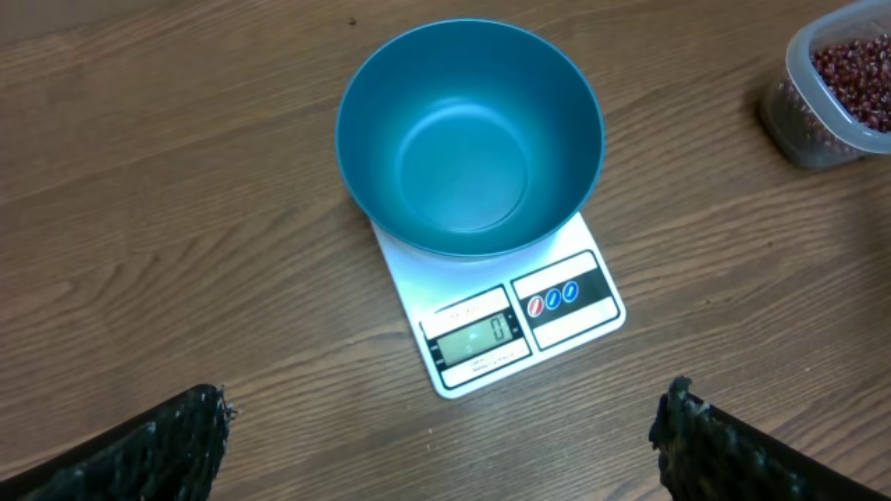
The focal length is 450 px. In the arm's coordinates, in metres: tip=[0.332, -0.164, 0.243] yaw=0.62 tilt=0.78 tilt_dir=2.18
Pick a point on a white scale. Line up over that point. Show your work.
White scale: at (558, 301)
Where the gripper would land: (440, 404)
Gap right in the image ≈ 0.086 m
Gap up in the image ≈ 0.075 m
Image right, in the arm's axes = (cos(yaw), sin(yaw)) = (cos(0.62), sin(0.62)) = (0.814, 0.581)
Image up, in the arm's axes = (-sin(yaw), cos(yaw)) = (-0.581, 0.814)
Move = gap right × image right + gap up × image up = 0.086 × (0.814, 0.581) + 0.075 × (-0.581, 0.814) = (0.026, 0.111) m
Target = tip + move = (0.332, -0.164) + (0.026, 0.111) = (0.358, -0.053) m
Distance to move = √(0.026² + 0.111²) = 0.114 m
Already lined up (within 0.02 m)? 0.114 ≥ 0.02, so no
